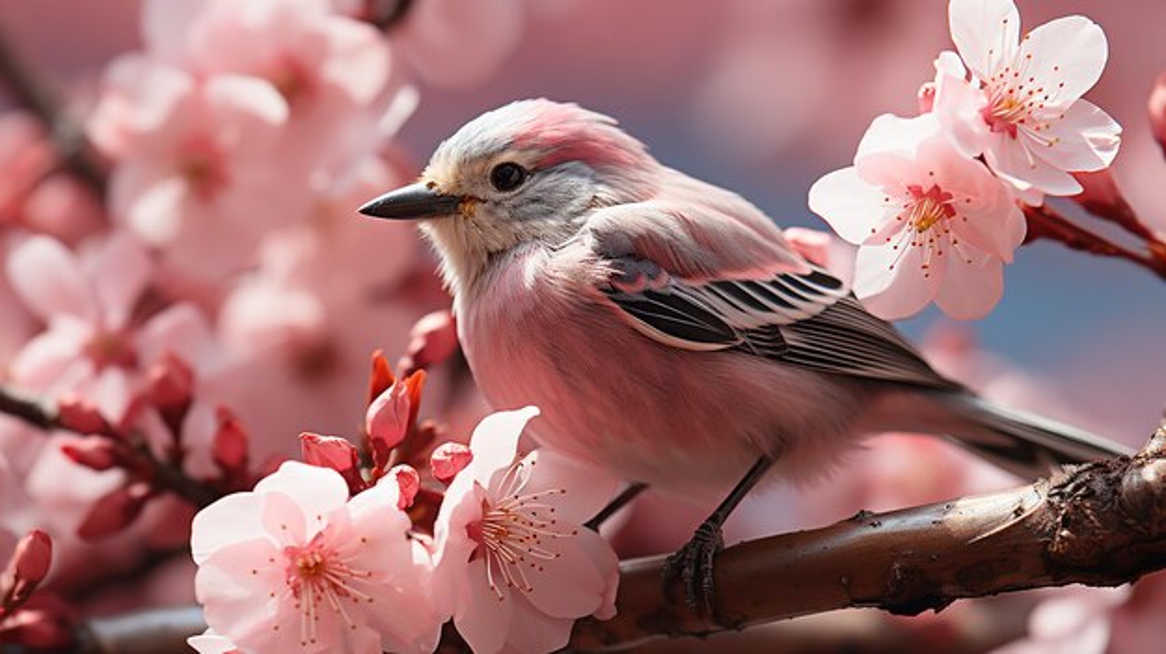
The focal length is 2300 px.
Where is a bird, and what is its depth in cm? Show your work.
Position in the image: (671, 323)
Opposite edges: (397, 189), (1107, 457)
Apparent size = √((1107 - 397)² + (457 - 189)²) = 759 px
Physical size ≈ 11.3 cm
Depth = focal length × physical size / apparent size = 2300 × 11.3 / 759 = 34.2 cm
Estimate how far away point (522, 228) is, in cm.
34.4
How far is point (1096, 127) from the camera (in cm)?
28.1
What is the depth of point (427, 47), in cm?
38.6
